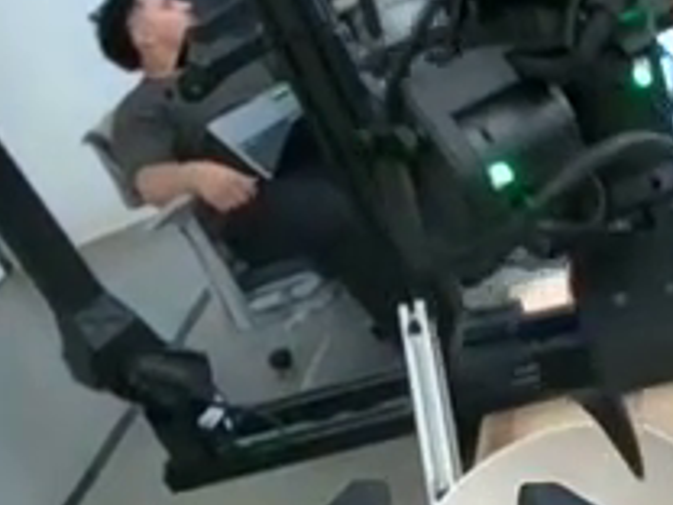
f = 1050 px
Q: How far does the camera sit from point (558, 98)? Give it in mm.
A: 399 mm.
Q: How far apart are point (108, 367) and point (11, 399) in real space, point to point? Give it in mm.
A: 3223 mm.
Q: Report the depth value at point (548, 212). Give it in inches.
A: 15.8 in.
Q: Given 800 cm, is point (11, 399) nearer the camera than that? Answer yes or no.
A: Yes.
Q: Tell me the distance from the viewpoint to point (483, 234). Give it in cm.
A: 39.1 cm.
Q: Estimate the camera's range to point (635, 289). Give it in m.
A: 0.415 m.
